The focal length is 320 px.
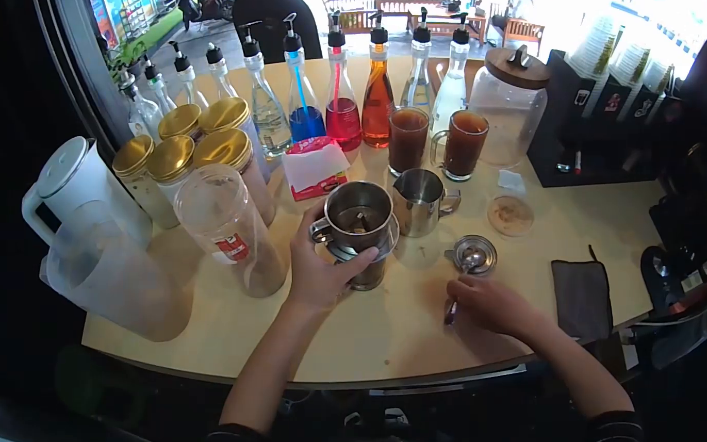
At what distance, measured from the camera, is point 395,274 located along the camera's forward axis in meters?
0.485

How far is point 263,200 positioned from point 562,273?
522mm

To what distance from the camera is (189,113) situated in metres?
0.557

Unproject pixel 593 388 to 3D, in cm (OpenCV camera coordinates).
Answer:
(28.2, 21.2, 26.1)

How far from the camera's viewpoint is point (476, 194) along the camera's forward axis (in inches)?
22.16

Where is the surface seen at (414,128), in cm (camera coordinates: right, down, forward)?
(10.0, -15.4, 50.4)

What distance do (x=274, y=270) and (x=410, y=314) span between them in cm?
21.1

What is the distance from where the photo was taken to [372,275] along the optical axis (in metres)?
0.454

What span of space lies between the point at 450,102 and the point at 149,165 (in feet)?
1.935

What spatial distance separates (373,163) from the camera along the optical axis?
61.7cm

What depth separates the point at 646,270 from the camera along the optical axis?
427 millimetres

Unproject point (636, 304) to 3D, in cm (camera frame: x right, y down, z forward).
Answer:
(51.8, 17.3, 39.8)

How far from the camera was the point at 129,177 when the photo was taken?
43.3 cm

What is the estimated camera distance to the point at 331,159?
0.533 meters

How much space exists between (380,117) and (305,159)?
170mm

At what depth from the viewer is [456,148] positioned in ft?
1.748
